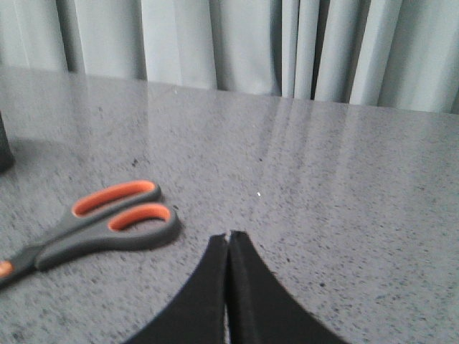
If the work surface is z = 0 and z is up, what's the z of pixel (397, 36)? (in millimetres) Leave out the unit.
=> 103
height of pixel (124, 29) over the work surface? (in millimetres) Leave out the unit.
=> 82
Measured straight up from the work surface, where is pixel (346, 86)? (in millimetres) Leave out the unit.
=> 17
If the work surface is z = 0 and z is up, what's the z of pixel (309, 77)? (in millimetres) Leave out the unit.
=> 28
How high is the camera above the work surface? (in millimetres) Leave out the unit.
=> 162
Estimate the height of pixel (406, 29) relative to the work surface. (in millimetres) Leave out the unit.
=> 115
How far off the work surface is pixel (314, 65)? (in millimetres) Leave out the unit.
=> 47
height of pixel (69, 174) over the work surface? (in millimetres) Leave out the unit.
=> 0
